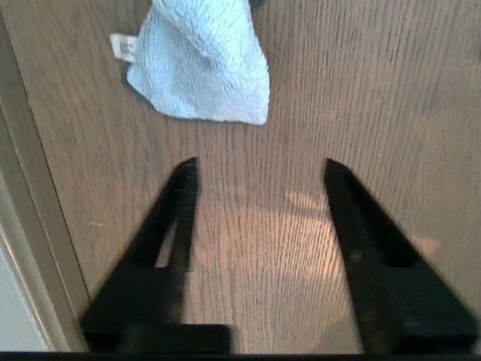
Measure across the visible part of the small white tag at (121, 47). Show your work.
True span ≈ 2.0 cm
Endpoints: (120, 59), (124, 34)
Span in the image = √((124 − 120)² + (59 − 34)²) = 25 px
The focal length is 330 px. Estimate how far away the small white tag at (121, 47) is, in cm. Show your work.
Distance = focal length × true span ÷ span in the image = 330 × 2.0 ÷ 25 = 26.4 cm
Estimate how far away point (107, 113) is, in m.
0.311
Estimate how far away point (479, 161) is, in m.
0.303
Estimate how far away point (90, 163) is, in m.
0.339
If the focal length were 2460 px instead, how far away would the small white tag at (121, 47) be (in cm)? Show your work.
Distance = focal length × true span ÷ span in the image = 2460 × 2.0 ÷ 25 = 196.8 cm
